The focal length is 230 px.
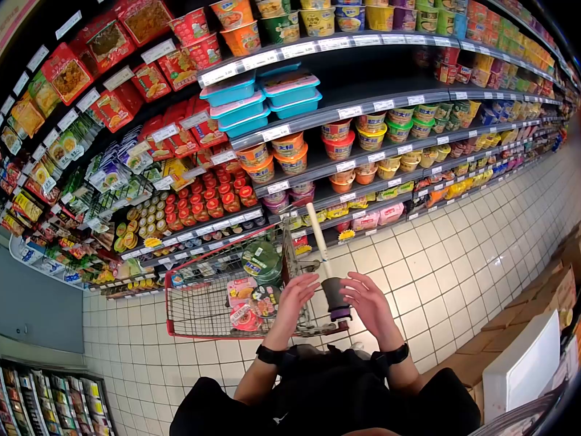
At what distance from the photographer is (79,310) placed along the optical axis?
5.575 feet

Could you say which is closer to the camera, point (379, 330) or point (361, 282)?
point (379, 330)

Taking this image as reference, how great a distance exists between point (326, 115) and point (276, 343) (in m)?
0.729

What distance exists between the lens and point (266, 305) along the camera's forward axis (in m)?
0.807

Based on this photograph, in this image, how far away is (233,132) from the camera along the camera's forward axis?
2.356 ft

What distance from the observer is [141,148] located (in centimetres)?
65.6

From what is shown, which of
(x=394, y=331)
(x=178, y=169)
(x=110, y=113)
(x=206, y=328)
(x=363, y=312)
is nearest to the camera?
(x=394, y=331)

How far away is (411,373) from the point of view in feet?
1.205

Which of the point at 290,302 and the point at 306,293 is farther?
the point at 306,293

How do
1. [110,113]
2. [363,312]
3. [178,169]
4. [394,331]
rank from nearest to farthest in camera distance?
[394,331] → [363,312] → [110,113] → [178,169]

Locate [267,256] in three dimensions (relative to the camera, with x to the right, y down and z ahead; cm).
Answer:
(-9.1, 15.5, 90.9)

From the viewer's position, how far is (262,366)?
1.415 ft

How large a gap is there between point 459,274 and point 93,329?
385.4cm

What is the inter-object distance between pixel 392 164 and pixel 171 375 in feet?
7.592

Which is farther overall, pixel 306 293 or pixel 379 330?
pixel 306 293

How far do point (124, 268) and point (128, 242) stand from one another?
56.4cm

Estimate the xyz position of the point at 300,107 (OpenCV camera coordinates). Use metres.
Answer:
(0.041, -0.375, 0.705)

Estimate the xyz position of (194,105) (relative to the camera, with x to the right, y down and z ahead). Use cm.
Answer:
(-32.9, -39.7, 66.8)

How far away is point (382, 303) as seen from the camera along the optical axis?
1.386 ft

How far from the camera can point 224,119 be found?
653mm

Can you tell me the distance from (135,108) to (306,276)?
0.856m

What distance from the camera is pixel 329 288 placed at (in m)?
0.703

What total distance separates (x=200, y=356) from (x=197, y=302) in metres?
0.675
